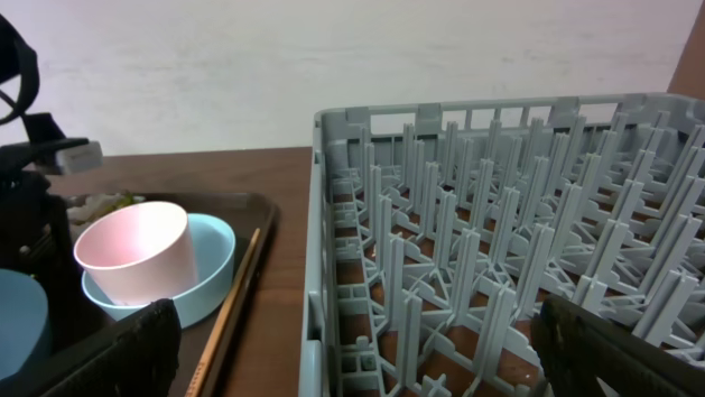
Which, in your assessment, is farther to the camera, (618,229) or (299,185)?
(299,185)

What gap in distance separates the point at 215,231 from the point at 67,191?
1.060ft

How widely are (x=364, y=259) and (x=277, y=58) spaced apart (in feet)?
1.181

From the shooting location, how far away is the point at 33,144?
0.993 feet

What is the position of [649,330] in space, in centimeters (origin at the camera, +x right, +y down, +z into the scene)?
(20.1, 8.9, 24.5)

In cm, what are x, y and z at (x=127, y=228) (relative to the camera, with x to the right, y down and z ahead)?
(-17.7, 2.3, 28.3)

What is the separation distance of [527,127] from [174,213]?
39.7cm

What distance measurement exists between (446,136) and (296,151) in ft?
0.844

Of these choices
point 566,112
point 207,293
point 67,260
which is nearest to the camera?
point 207,293

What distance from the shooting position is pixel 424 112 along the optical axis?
0.455 meters

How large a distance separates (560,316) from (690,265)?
35.2 cm

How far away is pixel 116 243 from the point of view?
27.8 centimetres

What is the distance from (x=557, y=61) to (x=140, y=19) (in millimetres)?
628

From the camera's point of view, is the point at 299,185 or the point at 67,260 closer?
the point at 67,260

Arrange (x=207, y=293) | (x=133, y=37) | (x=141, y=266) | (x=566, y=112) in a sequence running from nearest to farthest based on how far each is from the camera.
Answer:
(x=141, y=266) < (x=207, y=293) < (x=566, y=112) < (x=133, y=37)

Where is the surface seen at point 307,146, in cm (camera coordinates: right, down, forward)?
(-7.6, -8.8, 61.7)

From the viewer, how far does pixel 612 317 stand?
0.911 feet

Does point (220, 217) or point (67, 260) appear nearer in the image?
point (67, 260)

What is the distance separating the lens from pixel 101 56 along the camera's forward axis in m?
0.541

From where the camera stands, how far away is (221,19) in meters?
0.520

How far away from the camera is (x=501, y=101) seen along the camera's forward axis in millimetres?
449

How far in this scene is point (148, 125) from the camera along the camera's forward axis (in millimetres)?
597

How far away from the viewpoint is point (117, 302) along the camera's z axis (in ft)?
0.845
